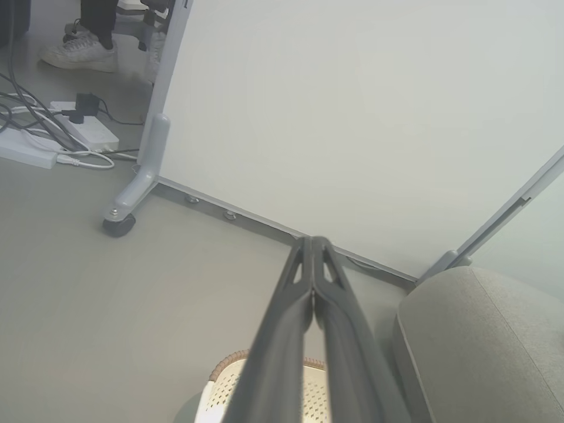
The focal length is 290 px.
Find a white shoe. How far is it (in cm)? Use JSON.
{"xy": [80, 53], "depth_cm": 112.3}
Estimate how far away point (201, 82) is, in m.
0.620
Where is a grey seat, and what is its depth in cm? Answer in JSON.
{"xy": [493, 368], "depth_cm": 47.6}
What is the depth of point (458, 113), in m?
0.684
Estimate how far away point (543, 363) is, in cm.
44.5
